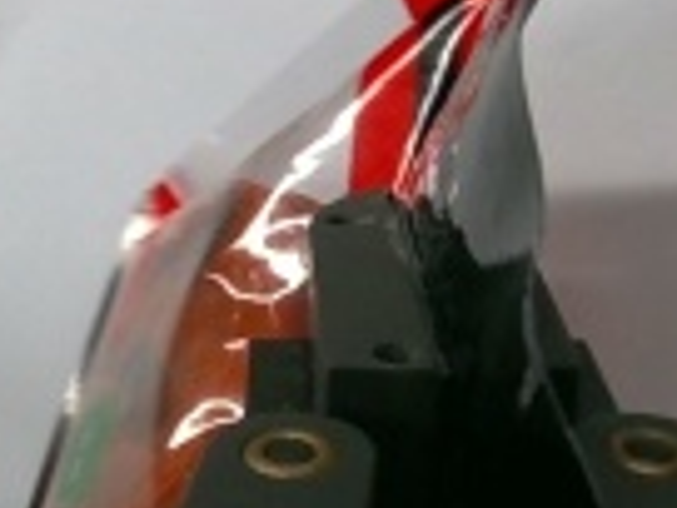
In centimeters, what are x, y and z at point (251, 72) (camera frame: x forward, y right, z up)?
(24.5, -2.0, 4.1)

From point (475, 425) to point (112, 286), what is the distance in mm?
139

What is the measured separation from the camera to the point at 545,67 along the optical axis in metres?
0.19

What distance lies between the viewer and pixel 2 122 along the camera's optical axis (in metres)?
0.29

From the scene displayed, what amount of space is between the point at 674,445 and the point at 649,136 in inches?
4.03

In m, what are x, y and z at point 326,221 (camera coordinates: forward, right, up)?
(0.110, -0.001, 0.003)

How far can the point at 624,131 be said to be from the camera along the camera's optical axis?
0.17 m

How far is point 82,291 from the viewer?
0.22 metres

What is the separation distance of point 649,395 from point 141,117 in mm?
154

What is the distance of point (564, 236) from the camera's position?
0.17 m

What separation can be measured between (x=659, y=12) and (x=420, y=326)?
0.12 metres

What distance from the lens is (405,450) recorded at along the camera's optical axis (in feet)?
0.27

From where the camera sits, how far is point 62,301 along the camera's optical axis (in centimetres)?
22.4

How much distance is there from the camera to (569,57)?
191 mm
